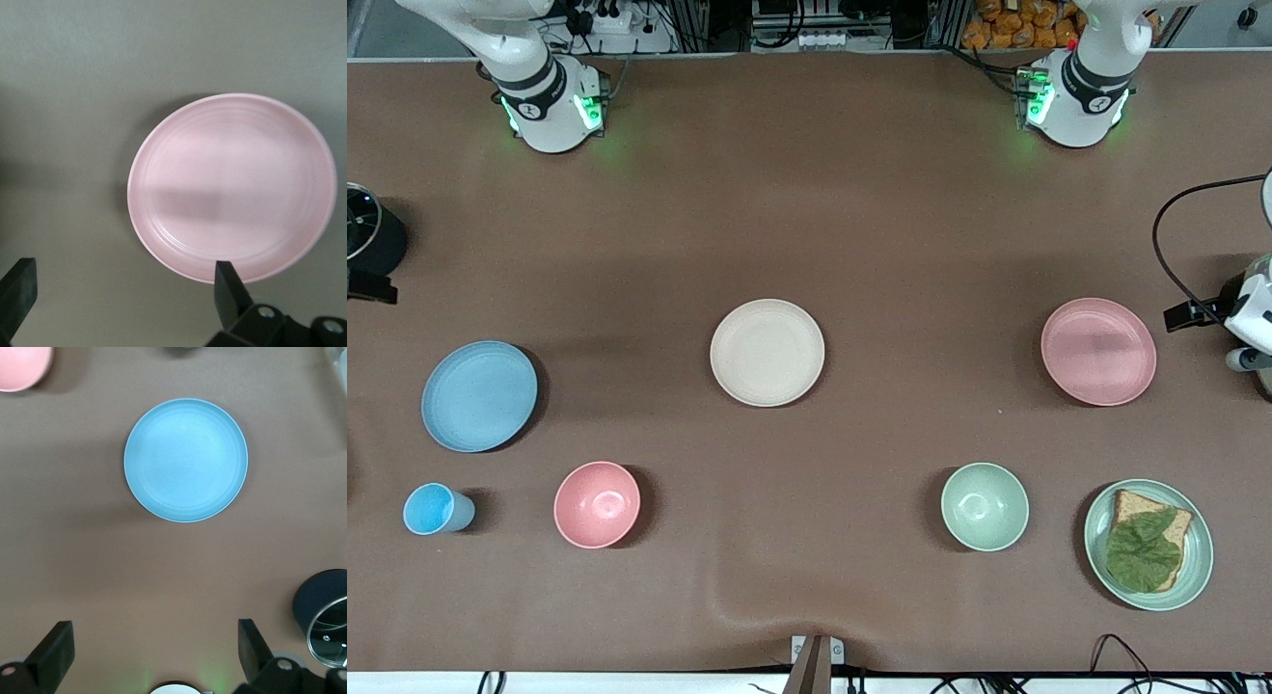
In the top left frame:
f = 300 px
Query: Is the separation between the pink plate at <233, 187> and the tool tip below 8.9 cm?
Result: no
